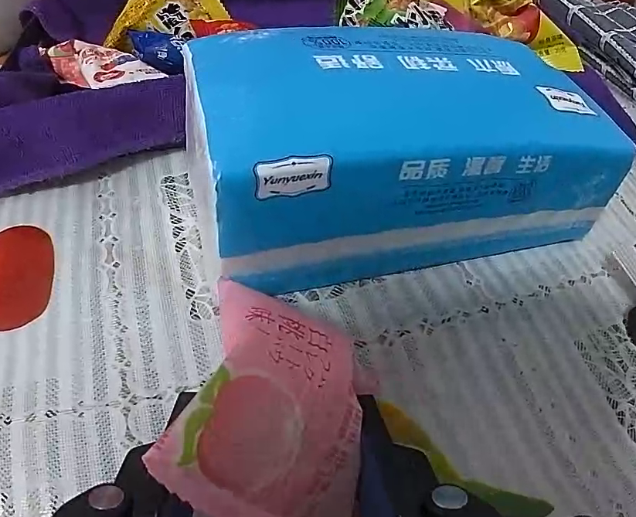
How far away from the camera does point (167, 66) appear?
0.20 metres

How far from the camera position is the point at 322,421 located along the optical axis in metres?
0.10

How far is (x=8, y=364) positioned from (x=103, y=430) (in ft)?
0.14

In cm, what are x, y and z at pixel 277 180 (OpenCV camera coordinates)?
(-0.9, -1.9, 11.2)

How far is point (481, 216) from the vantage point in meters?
0.15

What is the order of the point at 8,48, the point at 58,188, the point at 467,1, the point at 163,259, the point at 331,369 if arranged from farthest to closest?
the point at 8,48, the point at 467,1, the point at 58,188, the point at 163,259, the point at 331,369

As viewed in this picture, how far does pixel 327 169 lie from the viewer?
0.377 ft

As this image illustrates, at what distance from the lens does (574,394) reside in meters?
0.14

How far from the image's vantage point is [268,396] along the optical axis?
0.10 meters

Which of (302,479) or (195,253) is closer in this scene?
(302,479)

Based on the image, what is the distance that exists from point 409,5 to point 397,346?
0.525ft

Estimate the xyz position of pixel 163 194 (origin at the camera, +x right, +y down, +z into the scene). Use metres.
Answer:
(-0.061, -0.026, 0.181)

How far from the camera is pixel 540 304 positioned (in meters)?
0.16

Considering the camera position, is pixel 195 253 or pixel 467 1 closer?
pixel 195 253

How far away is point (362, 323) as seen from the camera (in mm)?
147

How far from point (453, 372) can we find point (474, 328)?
2.0cm

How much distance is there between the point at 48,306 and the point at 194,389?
0.06m

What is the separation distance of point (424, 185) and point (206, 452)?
0.09 meters

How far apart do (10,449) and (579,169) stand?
0.20 meters

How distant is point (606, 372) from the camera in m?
0.14

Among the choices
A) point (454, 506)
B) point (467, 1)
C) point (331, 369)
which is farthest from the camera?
point (467, 1)

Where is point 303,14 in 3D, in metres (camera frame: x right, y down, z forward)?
(-0.008, -0.186, 0.327)

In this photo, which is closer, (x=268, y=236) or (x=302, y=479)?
(x=302, y=479)
